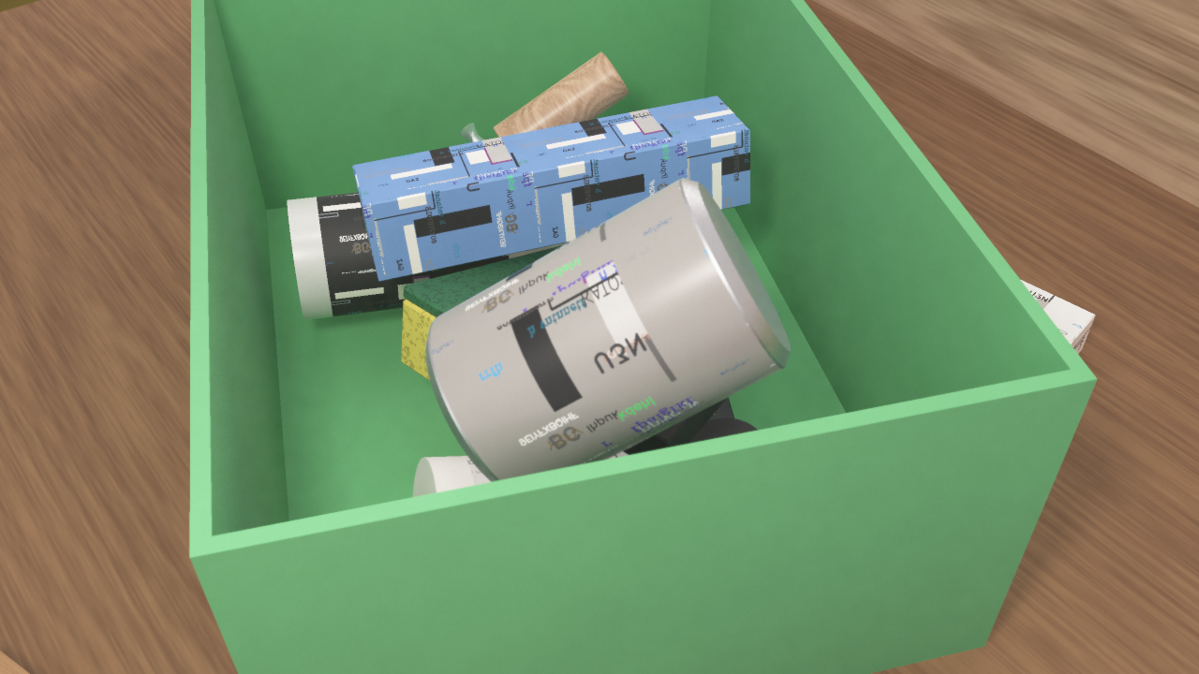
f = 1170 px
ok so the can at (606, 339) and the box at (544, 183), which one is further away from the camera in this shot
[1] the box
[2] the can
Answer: [1]
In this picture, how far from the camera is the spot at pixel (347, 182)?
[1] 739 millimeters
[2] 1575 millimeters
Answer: [1]
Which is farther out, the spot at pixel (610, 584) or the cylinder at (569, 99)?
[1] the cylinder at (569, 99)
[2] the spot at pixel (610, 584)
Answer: [1]
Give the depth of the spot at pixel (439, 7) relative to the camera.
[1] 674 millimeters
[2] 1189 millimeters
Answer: [1]
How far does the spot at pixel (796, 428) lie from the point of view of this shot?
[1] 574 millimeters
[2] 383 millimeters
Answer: [2]
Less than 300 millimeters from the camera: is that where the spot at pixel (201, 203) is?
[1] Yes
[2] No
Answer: [2]
